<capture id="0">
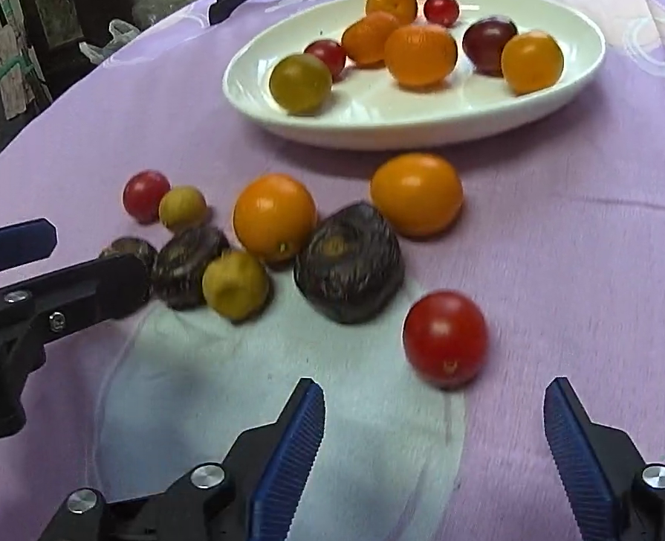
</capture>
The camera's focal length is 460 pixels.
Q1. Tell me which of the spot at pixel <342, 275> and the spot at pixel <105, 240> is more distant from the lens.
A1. spot at pixel <105, 240>

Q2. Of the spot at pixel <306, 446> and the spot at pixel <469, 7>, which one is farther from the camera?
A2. spot at pixel <469, 7>

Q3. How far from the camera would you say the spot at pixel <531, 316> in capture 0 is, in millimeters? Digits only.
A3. 158

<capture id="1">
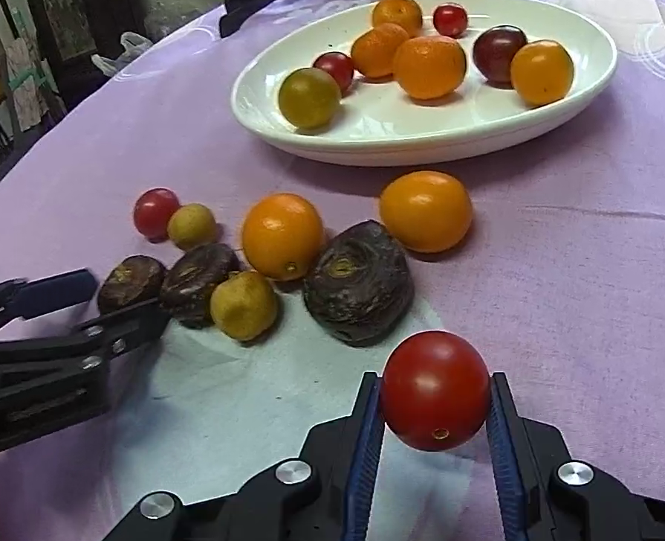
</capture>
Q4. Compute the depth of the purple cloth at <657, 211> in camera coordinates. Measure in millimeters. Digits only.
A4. 171

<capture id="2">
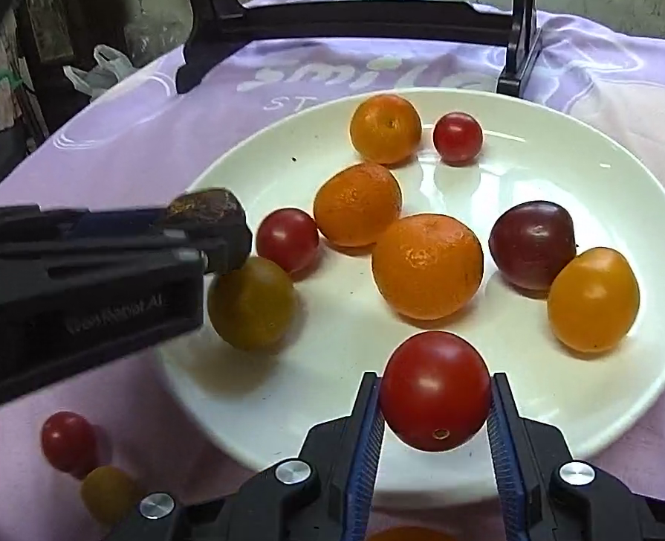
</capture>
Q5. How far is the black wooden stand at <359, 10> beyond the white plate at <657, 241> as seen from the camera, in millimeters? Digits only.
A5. 214

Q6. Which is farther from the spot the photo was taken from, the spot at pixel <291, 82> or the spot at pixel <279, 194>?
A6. spot at pixel <291, 82>

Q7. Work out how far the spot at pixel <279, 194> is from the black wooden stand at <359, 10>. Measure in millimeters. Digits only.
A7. 236

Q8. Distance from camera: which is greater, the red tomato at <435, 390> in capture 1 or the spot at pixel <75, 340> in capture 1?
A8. spot at pixel <75, 340> in capture 1

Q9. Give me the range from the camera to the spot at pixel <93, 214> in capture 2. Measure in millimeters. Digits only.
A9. 168

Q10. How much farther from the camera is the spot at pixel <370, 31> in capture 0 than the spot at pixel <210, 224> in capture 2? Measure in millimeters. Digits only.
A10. 122

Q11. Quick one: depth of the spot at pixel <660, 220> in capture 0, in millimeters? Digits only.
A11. 168

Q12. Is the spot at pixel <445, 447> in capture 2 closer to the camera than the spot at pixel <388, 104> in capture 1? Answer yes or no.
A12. Yes

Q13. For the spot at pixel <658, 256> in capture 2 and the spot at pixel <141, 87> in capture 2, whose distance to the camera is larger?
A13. spot at pixel <141, 87> in capture 2

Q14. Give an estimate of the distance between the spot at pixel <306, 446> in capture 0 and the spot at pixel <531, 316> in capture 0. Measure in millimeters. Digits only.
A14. 99

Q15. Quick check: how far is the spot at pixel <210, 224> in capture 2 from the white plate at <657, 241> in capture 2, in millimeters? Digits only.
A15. 193

